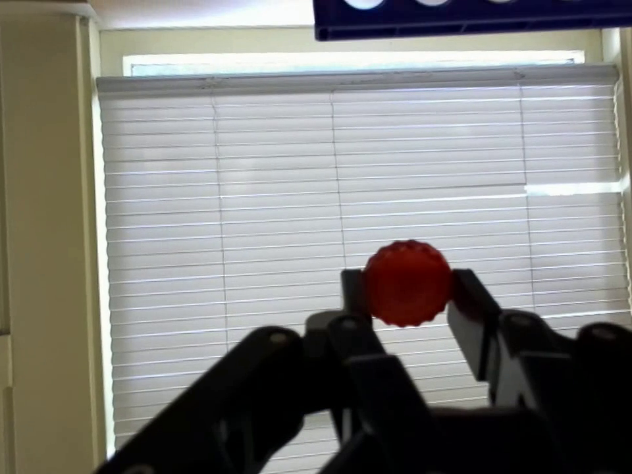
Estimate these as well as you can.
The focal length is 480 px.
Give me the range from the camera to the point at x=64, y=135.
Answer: In camera coordinates, the point at x=64, y=135 has a depth of 29.5 in.
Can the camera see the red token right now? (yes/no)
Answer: Yes
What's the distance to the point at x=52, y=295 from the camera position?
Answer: The depth at the point at x=52, y=295 is 29.0 in.
